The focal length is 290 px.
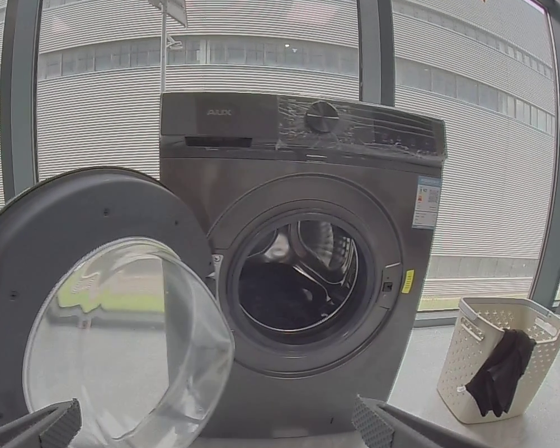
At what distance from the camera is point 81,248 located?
9.76 inches

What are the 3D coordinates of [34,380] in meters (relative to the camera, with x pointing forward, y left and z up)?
(0.190, 0.231, -0.151)

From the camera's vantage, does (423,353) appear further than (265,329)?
Yes

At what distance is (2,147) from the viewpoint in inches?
32.24

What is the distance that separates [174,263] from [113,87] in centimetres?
104.3

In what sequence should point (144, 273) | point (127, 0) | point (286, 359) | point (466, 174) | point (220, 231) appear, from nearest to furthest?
point (144, 273)
point (220, 231)
point (286, 359)
point (127, 0)
point (466, 174)

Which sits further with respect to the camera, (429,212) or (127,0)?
(127,0)

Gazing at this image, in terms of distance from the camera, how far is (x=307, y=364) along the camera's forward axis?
0.644 m

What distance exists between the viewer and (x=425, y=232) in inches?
25.13

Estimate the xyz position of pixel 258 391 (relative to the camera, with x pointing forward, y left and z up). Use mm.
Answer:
(630, 37, -399)

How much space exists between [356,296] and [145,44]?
120.4cm

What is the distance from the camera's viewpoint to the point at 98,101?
1.011m

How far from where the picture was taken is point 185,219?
420 millimetres

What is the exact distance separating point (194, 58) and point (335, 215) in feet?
3.002

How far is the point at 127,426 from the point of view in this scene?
32.0 cm

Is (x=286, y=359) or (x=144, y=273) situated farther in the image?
(x=286, y=359)

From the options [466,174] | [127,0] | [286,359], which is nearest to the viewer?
[286,359]

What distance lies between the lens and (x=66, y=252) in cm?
23.0

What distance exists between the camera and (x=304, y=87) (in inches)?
46.11

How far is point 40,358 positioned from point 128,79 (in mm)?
1167

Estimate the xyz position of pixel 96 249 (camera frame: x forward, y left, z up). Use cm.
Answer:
(26.7, 19.3, -2.4)

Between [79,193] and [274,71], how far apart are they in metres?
1.086

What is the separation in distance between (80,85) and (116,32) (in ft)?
0.891
